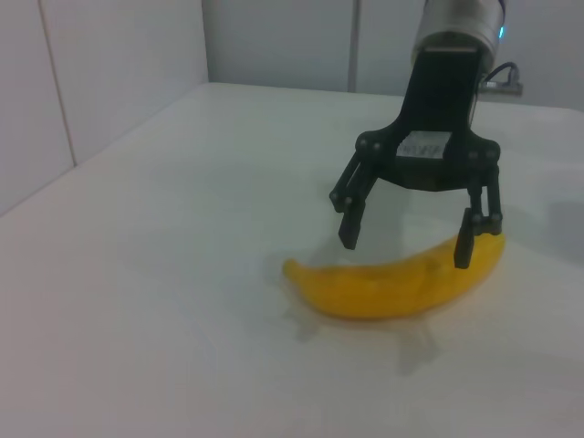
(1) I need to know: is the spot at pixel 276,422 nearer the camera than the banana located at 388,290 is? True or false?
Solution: true
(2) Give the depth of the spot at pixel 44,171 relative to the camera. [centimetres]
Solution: 56.5 centimetres
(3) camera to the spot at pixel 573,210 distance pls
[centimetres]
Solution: 51.3 centimetres
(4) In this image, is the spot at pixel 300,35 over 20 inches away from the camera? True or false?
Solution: true
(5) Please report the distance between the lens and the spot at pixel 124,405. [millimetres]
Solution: 328 millimetres
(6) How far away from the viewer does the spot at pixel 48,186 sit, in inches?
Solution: 22.7 inches
